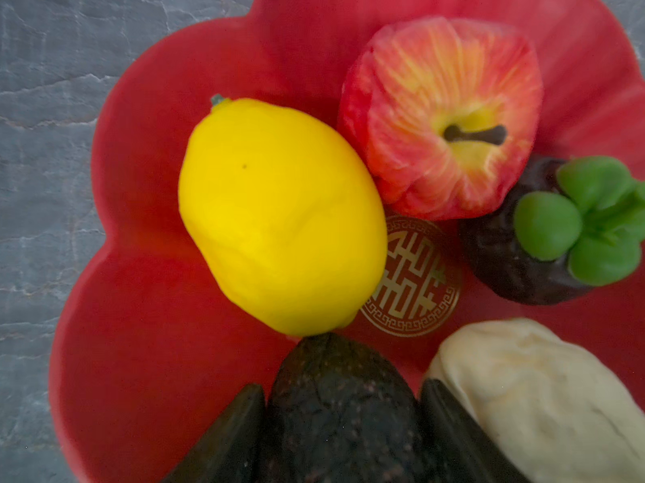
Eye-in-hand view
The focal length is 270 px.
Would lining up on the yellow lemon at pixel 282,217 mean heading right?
no
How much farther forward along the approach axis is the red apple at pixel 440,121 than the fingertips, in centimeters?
~2.3 cm
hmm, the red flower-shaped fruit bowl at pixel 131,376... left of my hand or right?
left
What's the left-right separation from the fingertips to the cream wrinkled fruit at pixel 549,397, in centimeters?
right by 6.4 cm
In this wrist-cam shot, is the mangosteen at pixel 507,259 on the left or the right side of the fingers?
right
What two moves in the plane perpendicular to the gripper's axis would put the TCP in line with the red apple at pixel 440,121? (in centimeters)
right by 3.0 cm; up by 8.1 cm
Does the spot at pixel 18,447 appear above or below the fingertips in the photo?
below
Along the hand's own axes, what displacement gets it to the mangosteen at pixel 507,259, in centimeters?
right by 6.7 cm; up by 3.3 cm; forward by 2.9 cm
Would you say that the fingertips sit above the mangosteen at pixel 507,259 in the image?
no
